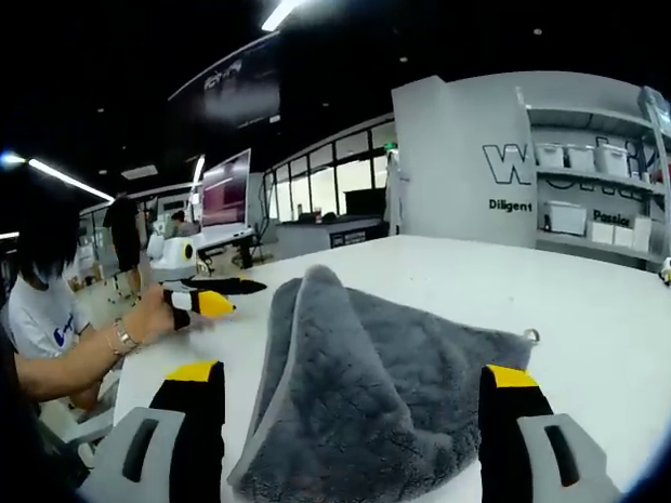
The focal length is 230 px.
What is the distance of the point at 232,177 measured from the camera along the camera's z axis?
64.9 centimetres

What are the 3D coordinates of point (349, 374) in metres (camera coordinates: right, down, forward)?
(0.010, 0.102, 0.171)

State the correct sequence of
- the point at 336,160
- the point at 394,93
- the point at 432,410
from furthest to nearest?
the point at 336,160
the point at 394,93
the point at 432,410

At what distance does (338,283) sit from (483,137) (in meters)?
2.679

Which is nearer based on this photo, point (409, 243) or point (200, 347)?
point (200, 347)

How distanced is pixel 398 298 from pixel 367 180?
403.7 cm

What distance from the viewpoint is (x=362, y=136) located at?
399.4cm

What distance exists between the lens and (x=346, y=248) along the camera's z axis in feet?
3.144

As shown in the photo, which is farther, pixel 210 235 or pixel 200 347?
pixel 210 235

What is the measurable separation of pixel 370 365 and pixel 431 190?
2789mm

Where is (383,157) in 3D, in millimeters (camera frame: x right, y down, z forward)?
(832, -1681, 3763)

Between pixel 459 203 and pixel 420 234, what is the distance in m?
0.648

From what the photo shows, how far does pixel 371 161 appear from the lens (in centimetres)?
397.3

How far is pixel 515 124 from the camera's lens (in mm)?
1621

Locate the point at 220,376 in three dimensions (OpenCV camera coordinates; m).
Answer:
(-0.056, 0.059, 0.088)

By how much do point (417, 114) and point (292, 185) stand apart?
4.128 metres

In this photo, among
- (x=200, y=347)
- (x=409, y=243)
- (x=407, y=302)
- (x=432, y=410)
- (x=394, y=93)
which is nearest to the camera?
(x=432, y=410)

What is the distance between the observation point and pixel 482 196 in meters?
2.170

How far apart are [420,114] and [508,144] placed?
1162mm

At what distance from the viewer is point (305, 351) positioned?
222 millimetres

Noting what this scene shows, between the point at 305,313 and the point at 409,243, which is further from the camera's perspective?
the point at 409,243

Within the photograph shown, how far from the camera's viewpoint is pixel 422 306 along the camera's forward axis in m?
0.359

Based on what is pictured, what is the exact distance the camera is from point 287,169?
19.517ft
